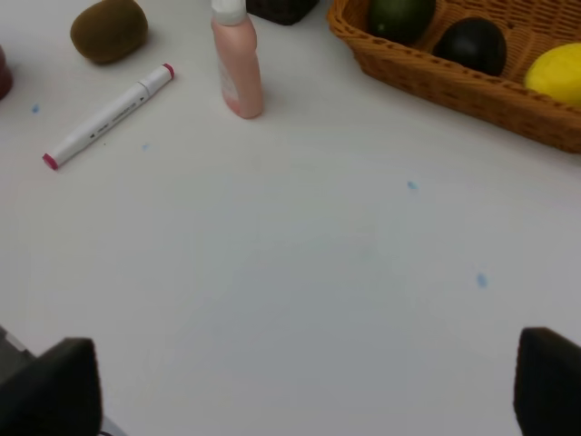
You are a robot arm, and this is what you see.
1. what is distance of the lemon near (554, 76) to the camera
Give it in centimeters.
Roughly 45.4 cm from the viewpoint.
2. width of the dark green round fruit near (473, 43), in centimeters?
5.6 cm
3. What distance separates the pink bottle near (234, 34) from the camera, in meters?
About 0.458 m from the camera.
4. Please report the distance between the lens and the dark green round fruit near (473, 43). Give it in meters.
Somewhere near 0.474 m.
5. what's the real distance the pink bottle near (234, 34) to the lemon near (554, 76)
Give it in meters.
About 0.266 m, straight-line.
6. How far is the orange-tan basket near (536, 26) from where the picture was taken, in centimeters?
Looks like 56.0 cm.
